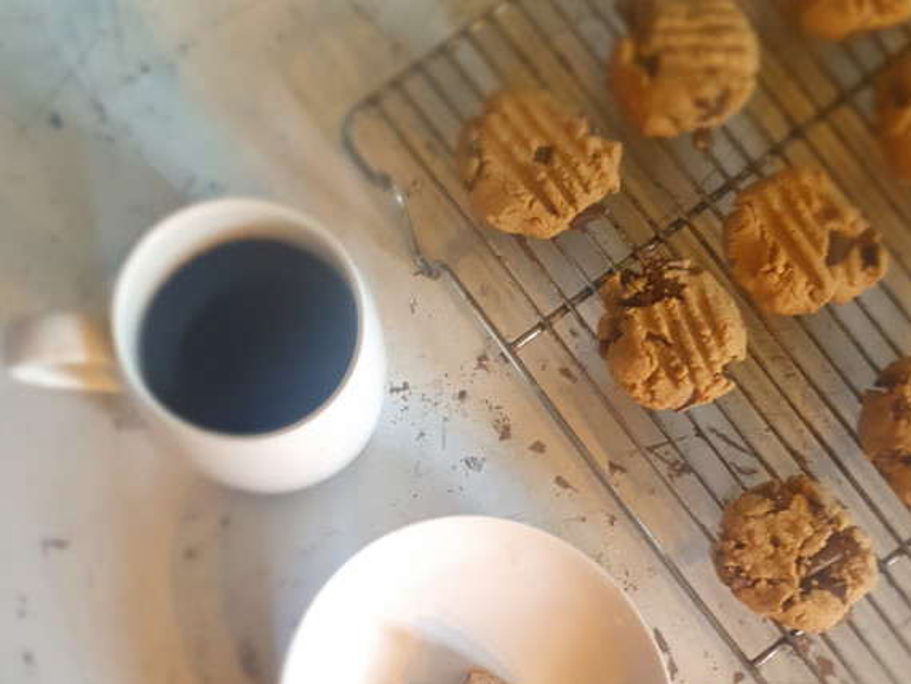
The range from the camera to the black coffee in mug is 438 millimetres.
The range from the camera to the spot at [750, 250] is 442 millimetres.
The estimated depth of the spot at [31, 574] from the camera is 464 millimetres.
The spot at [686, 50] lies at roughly 430 millimetres from the camera.
